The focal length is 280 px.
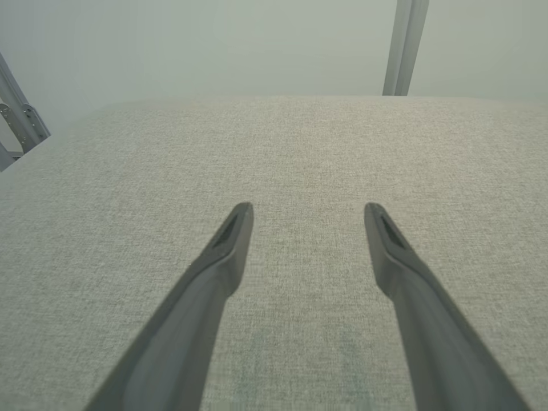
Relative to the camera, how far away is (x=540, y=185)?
21.0 cm

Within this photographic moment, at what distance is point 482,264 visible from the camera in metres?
0.167

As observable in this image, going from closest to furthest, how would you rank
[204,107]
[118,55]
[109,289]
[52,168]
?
[109,289] < [52,168] < [204,107] < [118,55]

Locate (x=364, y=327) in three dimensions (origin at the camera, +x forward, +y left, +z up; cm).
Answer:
(15.2, -5.1, -6.8)

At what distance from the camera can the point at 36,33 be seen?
665mm

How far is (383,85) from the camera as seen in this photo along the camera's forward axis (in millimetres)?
670

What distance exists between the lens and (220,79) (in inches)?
27.58

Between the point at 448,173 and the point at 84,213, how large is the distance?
1.015ft

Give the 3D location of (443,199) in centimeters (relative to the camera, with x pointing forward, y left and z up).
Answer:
(20.9, -13.5, 0.5)

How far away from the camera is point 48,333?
168 millimetres

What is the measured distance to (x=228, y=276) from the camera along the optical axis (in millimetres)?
84

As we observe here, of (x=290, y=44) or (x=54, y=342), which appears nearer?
(x=54, y=342)

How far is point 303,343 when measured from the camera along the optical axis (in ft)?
0.495

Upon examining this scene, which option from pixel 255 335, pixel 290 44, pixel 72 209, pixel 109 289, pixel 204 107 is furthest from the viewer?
pixel 290 44

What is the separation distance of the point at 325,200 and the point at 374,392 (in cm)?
13.0

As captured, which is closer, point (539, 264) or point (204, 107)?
point (539, 264)

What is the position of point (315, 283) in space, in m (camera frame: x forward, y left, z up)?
(0.172, -0.026, -0.048)

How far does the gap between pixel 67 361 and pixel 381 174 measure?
24.8cm

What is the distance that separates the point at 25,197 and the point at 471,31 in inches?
33.18

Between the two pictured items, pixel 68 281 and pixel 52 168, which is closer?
pixel 68 281

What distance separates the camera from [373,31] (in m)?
0.589

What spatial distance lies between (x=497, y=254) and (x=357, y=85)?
0.612 metres

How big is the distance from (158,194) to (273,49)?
0.544 m
